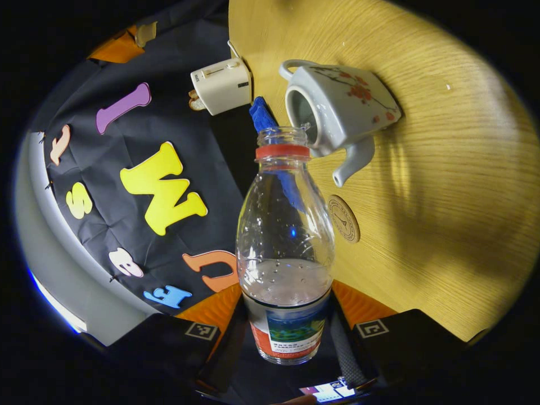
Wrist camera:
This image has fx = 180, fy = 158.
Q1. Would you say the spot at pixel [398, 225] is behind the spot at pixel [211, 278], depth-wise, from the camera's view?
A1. No.

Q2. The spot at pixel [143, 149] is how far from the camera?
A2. 21.5 inches.

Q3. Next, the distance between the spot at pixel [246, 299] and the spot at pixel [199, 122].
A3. 25.6 inches.

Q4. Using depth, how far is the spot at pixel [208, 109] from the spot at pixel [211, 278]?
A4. 30.5 inches.

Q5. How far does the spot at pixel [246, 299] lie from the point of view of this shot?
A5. 3.6 inches.

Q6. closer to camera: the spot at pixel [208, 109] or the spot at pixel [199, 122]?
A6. The spot at pixel [208, 109].

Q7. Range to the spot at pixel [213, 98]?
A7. 14.2 inches.

